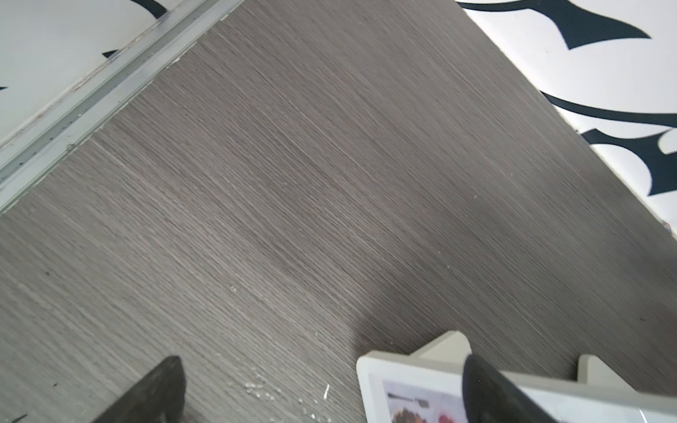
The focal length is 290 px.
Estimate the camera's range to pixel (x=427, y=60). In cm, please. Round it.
31 centimetres.
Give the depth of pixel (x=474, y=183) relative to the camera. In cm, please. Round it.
30 centimetres.
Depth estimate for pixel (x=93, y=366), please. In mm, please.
174 millimetres.
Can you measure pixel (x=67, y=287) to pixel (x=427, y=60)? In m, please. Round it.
0.36 metres.
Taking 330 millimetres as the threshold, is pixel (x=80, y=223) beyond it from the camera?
No.
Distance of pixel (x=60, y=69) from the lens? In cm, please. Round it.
22 centimetres.
